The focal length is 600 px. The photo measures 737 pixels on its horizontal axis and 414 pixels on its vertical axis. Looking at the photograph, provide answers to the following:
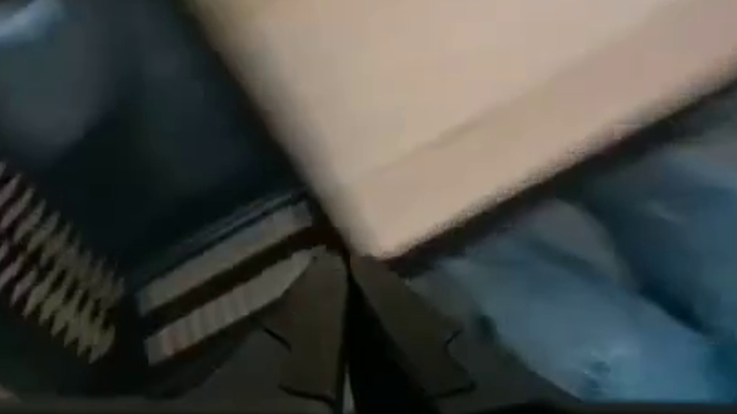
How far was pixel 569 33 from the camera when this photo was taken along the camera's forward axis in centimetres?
26.3

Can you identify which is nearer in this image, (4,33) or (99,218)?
(4,33)

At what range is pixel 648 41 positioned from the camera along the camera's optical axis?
0.28 metres

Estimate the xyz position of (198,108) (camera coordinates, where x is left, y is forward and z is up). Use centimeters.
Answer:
(6.4, 21.5, 3.7)

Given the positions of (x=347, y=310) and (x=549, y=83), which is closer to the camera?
(x=347, y=310)

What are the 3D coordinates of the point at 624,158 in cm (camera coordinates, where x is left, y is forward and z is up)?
(-13.0, 32.3, 2.6)

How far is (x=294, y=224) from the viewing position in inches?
10.37

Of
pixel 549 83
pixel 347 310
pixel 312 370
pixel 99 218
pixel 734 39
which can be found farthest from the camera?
pixel 734 39

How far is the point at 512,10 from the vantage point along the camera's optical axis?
24.5 centimetres

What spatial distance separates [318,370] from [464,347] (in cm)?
1.8

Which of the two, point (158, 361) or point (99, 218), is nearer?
point (99, 218)

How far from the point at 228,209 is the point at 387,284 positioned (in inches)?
6.58

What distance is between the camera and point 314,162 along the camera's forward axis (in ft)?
0.82

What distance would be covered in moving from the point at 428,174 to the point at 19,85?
174 millimetres

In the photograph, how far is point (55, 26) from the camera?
179 mm

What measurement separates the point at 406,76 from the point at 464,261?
0.392ft

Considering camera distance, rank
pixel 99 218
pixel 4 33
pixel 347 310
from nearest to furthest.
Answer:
pixel 347 310 → pixel 4 33 → pixel 99 218

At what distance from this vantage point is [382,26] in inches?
8.91

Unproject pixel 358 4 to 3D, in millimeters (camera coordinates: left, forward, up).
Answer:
(4, 218, 75)

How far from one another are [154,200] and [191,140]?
0.03m

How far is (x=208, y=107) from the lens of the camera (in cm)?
21.6

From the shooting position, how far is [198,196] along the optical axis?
23.5cm
